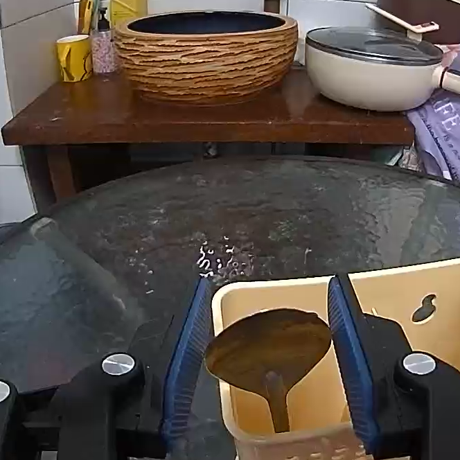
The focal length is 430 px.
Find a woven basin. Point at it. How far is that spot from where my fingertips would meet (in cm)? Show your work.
Where the fingertips would meet: at (270, 286), depth ≈ 13.1 cm
Woven basin: at (210, 55), depth ≈ 70.9 cm
Forward = object depth - fingertip depth = 70.9 - 13.1 = 57.8 cm
Right of the fingertips ≈ -10.5 cm
Down from the fingertips ≈ -24.1 cm
Distance = sqrt(forward^2 + right^2 + down^2) = sqrt(57.8^2 + (-10.5)^2 + (-24.1)^2) = 63.5 cm
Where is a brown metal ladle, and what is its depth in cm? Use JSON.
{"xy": [268, 344], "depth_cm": 11.2}
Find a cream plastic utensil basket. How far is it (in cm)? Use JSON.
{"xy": [441, 270], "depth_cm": 18.4}
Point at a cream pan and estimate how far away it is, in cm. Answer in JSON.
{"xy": [368, 68], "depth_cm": 72.7}
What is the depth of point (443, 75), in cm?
75.1
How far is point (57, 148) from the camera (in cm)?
75.2
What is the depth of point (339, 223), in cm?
48.8
